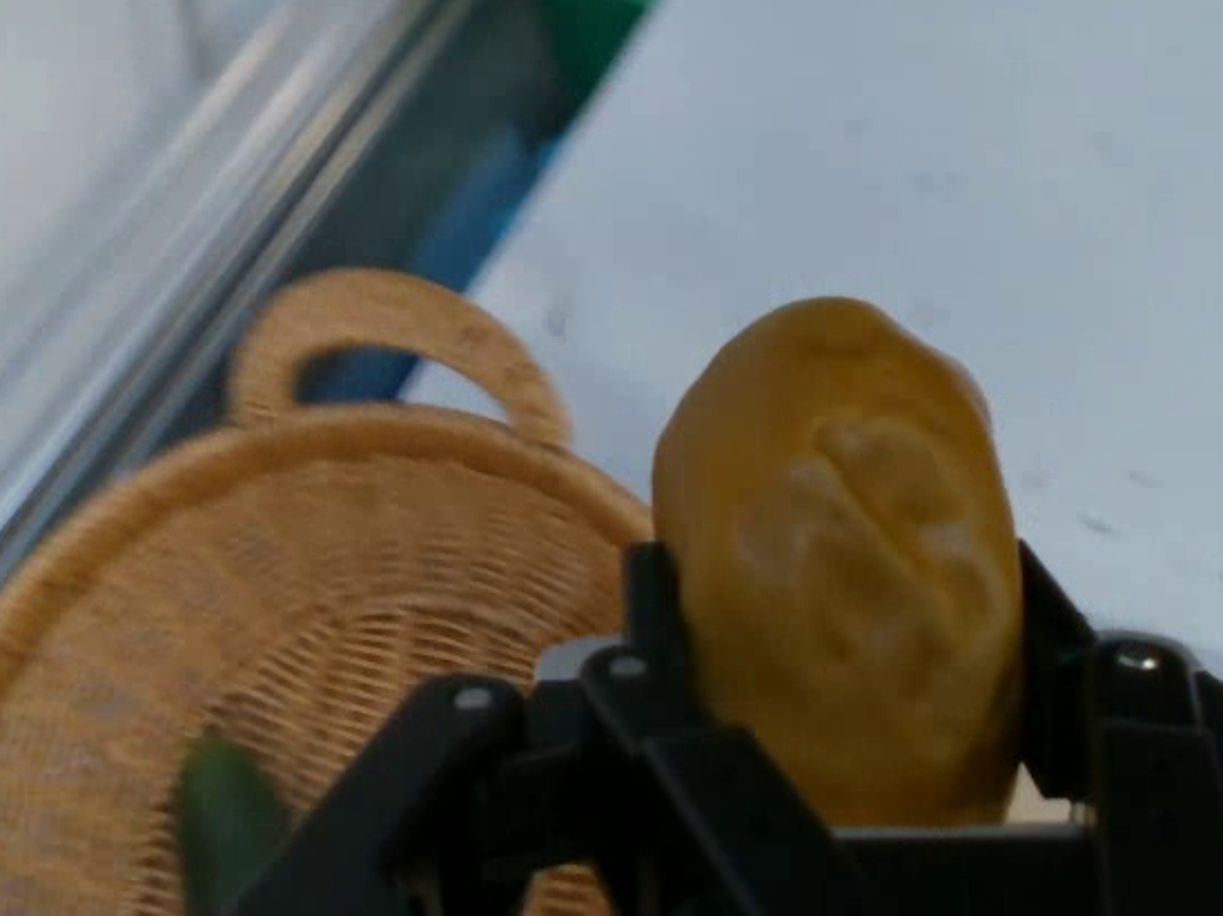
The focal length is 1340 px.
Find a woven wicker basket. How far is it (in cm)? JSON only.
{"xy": [306, 560], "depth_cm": 46.9}
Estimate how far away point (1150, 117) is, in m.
0.538
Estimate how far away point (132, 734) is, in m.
0.455
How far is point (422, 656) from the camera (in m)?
0.467
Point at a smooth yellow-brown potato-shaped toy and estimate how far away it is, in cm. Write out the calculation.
Location: (832, 498)
Opposite edges: (685, 611), (1015, 533)
Size in pixels = √((1015 - 685)² + (611 - 533)²) = 339 px
Actual size ≈ 3.9 cm
Depth = focal length · actual size / size in pixels = 1340 · 3.9 / 339 = 15.4 cm
